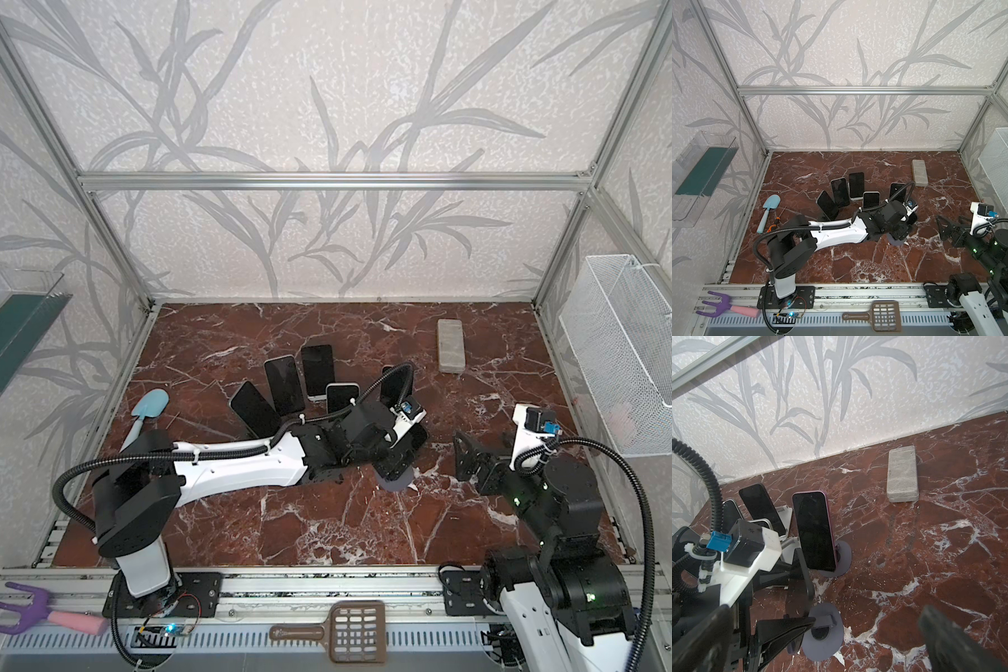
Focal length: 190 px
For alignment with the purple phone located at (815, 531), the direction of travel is left.
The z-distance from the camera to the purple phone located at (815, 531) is 35 cm.
